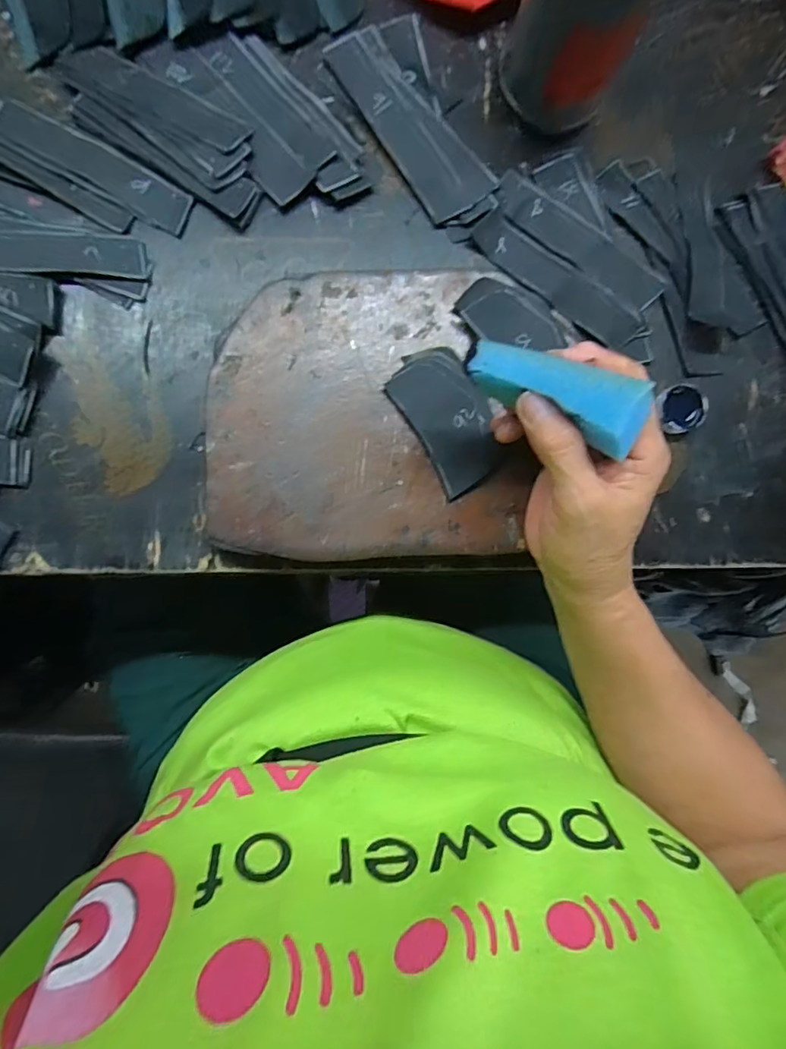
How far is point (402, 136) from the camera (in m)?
0.339
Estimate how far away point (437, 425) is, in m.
0.314
